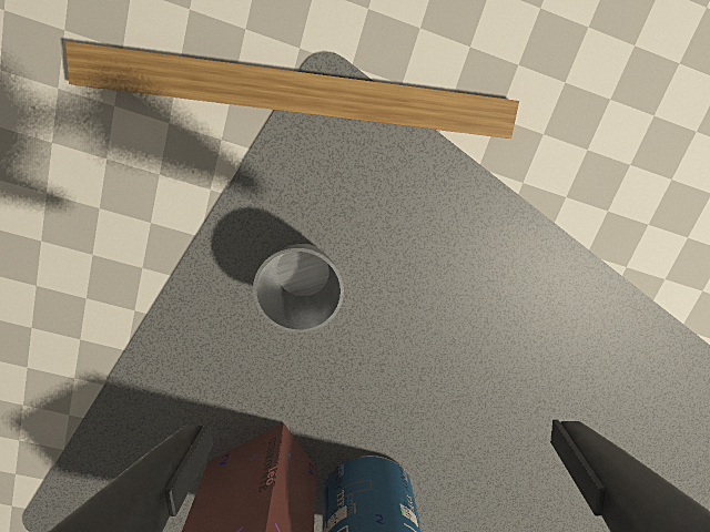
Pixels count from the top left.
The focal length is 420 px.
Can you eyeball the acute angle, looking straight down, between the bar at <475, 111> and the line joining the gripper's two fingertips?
Approximately 9°.
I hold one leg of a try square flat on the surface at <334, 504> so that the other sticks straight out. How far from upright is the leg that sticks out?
Approximately 90°.
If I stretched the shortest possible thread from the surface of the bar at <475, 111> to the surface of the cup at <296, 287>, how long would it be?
Approximately 7.2 centimetres.
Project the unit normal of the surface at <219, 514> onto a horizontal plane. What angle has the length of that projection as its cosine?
Approximately 0°.
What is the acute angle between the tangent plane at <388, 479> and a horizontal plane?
Approximately 90°.
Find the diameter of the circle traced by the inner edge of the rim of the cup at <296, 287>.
Approximately 4.4 centimetres.
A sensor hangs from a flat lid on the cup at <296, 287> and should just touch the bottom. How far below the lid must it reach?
Approximately 3.4 centimetres.
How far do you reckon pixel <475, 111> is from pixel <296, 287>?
Approximately 14.5 centimetres.
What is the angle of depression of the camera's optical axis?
Approximately 72°.
